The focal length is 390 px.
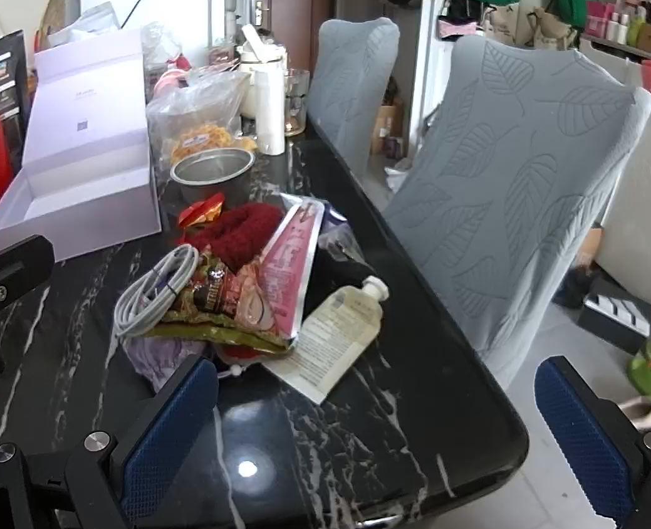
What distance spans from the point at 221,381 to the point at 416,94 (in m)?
2.112

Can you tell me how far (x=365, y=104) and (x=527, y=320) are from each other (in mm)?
551

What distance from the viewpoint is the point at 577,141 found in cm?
39.7

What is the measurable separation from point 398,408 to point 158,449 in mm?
183

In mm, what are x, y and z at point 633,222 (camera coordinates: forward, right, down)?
(1137, 1182, -151)

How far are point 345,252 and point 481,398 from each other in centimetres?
14.8

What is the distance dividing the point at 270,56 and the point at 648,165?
1.329 meters

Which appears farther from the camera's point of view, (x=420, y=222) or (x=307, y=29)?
(x=307, y=29)

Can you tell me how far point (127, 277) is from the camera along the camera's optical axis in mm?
337

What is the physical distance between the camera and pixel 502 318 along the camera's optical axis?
1.606 feet

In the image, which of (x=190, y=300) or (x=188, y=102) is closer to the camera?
(x=190, y=300)

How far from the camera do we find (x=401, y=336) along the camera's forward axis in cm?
28.1

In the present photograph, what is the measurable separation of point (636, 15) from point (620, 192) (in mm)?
787

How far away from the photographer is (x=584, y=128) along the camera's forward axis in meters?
0.385

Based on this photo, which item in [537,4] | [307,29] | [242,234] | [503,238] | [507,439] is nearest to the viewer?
[507,439]

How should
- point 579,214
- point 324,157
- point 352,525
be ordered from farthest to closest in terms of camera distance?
point 324,157
point 579,214
point 352,525

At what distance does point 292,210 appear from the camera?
33.6cm

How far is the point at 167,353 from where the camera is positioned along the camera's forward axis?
23.0 centimetres

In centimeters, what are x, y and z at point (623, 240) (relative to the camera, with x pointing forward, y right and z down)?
(120.8, 118.5, -8.2)

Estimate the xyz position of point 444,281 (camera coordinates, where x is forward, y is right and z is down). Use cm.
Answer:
(59.8, 19.0, 2.8)

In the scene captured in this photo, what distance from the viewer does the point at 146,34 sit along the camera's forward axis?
78.0cm

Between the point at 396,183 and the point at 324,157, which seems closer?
the point at 324,157

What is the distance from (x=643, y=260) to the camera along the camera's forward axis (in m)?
1.122
